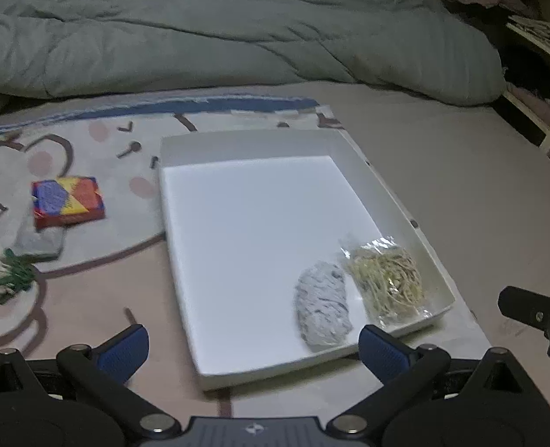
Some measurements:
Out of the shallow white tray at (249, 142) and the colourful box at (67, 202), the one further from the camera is the shallow white tray.
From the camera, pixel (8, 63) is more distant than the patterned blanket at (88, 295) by 5.5 inches.
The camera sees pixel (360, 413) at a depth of 2.4 inches.
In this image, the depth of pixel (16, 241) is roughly 11.9 inches.
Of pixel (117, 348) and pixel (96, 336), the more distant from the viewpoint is pixel (96, 336).
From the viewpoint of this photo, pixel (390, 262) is 13.8 inches away.
